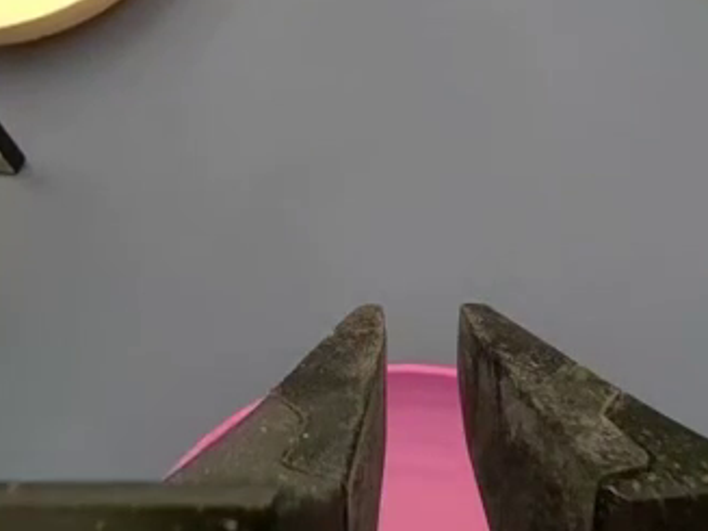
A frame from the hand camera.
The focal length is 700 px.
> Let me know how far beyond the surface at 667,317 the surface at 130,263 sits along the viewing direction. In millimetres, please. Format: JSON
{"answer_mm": 48}
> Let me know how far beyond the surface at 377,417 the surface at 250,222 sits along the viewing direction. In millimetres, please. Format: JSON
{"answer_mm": 244}
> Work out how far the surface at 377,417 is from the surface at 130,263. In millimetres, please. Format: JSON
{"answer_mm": 265}
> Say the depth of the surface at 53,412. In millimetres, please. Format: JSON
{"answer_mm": 294}
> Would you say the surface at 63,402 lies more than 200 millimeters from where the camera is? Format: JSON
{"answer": true}
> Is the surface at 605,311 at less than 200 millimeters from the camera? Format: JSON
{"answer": false}
